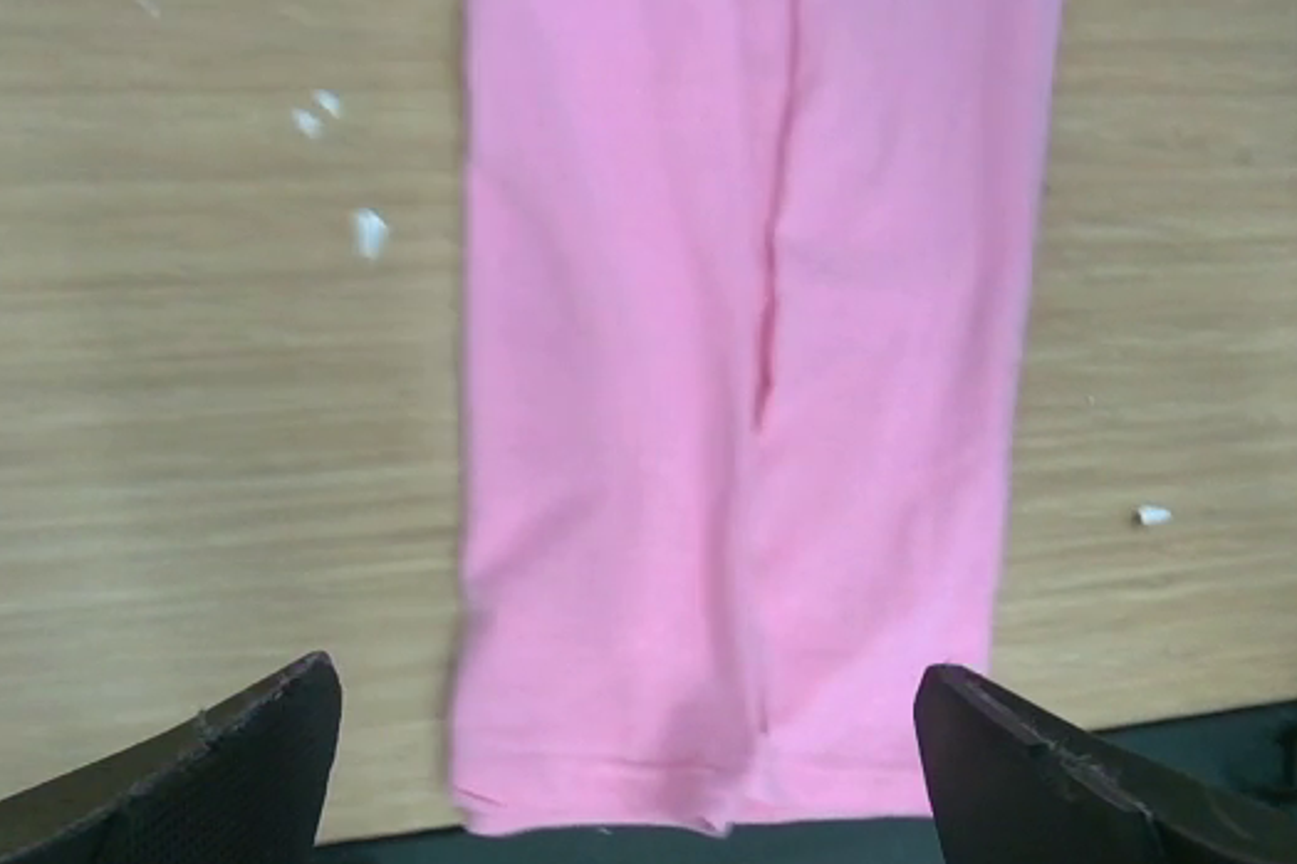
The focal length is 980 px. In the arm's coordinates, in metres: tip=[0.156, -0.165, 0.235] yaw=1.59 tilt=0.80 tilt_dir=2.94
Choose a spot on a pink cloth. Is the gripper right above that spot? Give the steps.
Pink cloth: pixel (758, 181)
Where the gripper would land: (509, 559)
Offset right in the image ≈ 0.096 m
Offset up in the image ≈ 0.144 m
Image right, in the arm's axes = (cos(yaw), sin(yaw)) = (cos(1.59), sin(1.59)) = (-0.019, 1.000)
Image up, in the arm's axes = (-sin(yaw), cos(yaw)) = (-1.000, -0.019)
Move = offset right * image right + offset up * image up = 0.096 * (-0.019, 1.000) + 0.144 * (-1.000, -0.019) = (-0.146, 0.093) m
Target = tip + move = (0.156, -0.165) + (-0.146, 0.093) = (0.010, -0.072) m
Length of the move = sqrt((-0.146)^2 + 0.093^2) = 0.173 m
Lined up (within 0.02 m)? 0.173 >= 0.02, so no
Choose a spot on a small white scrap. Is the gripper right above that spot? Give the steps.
Small white scrap: pixel (372, 228)
Where the gripper would land: (509, 559)
Offset right in the image ≈ -0.047 m
Offset up in the image ≈ 0.119 m
Image right, in the arm's axes = (cos(yaw), sin(yaw)) = (cos(1.59), sin(1.59)) = (-0.019, 1.000)
Image up, in the arm's axes = (-sin(yaw), cos(yaw)) = (-1.000, -0.019)
Move = offset right * image right + offset up * image up = -0.047 * (-0.019, 1.000) + 0.119 * (-1.000, -0.019) = (-0.118, -0.049) m
Target = tip + move = (0.156, -0.165) + (-0.118, -0.049) = (0.038, -0.214) m
Length of the move = sqrt((-0.118)^2 + (-0.049)^2) = 0.128 m
Lined up (within 0.02 m)? 0.128 >= 0.02, so no
